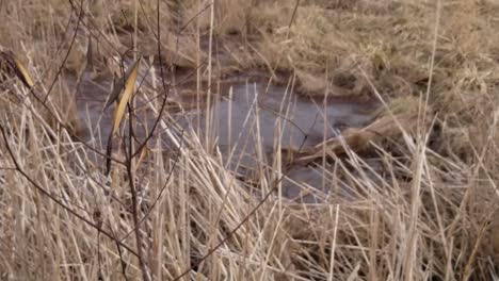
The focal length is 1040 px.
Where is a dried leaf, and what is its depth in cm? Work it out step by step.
Position in the image: (126, 96)
Endpoints: (112, 134), (139, 58)
Span in the image = √((139 − 112)² + (134 − 58)²) = 81 px
Actual span ≈ 8.0 cm
Distance = focal length × actual span ÷ span in the image = 1040 × 8.0 ÷ 81 = 102.7 cm
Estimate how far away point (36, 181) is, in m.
1.41
